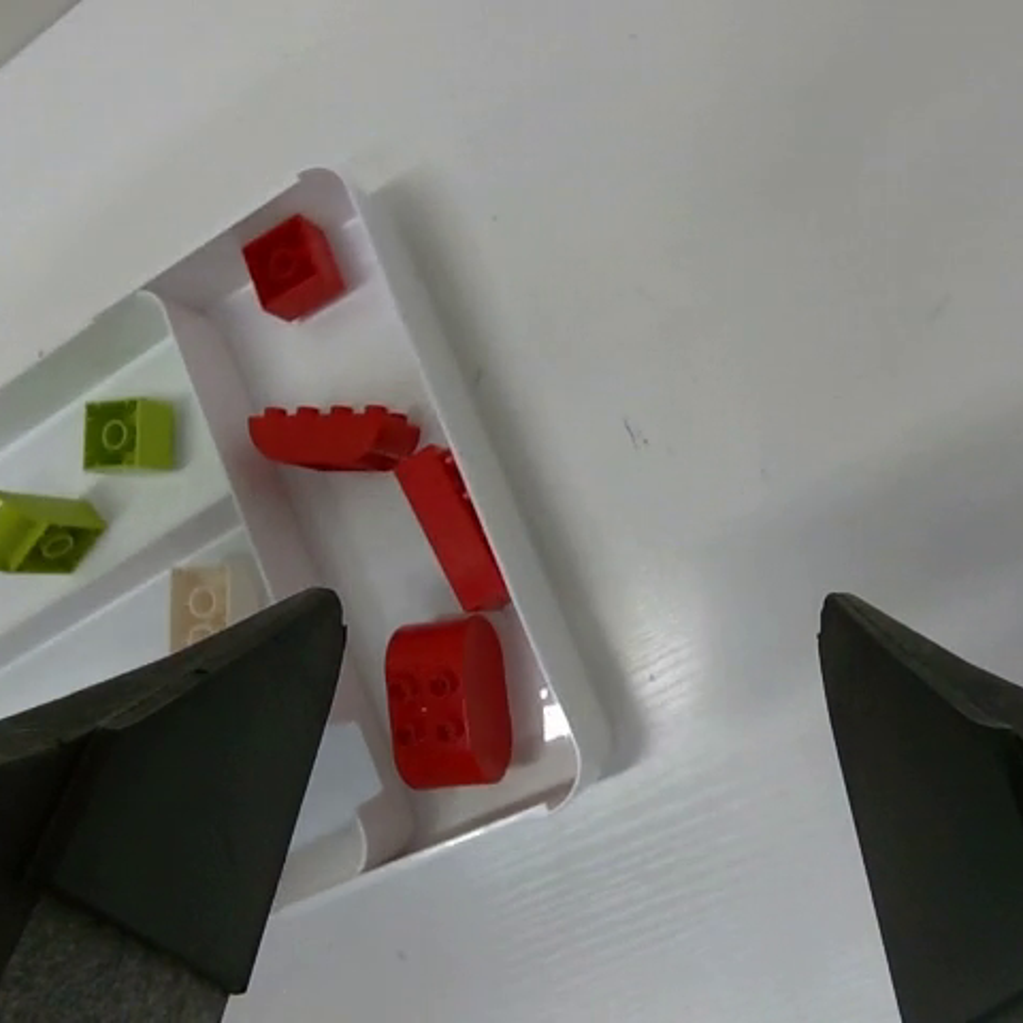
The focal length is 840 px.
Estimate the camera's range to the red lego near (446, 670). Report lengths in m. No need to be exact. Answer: 0.30m
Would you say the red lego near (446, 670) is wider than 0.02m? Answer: yes
